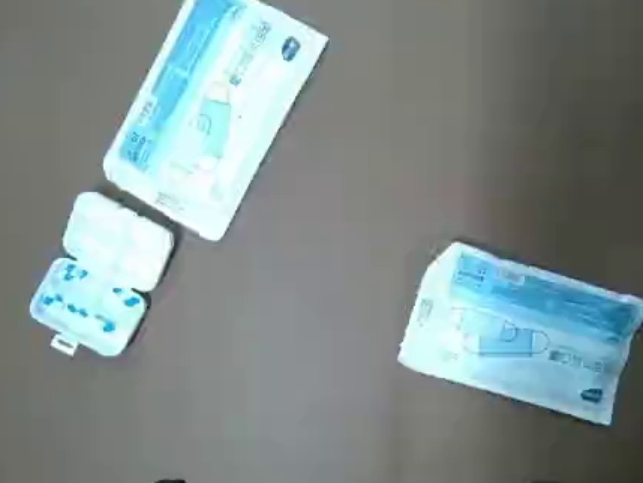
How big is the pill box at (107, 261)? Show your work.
Actual size ≈ 17.2 cm
Endpoints: (68, 352), (130, 211)
Size in pixels = √((130 - 68)² + (352 - 211)²) = 154 px
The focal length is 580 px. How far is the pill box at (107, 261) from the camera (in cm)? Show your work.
Depth = focal length × actual size / size in pixels = 580 × 17.2 / 154 = 64.8 cm
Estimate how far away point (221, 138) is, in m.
0.611
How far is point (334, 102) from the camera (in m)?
0.614
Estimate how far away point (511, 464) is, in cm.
65.9
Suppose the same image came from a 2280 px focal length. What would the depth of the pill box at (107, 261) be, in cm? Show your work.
Depth = focal length × actual size / size in pixels = 2280 × 17.2 / 154 = 254.6 cm
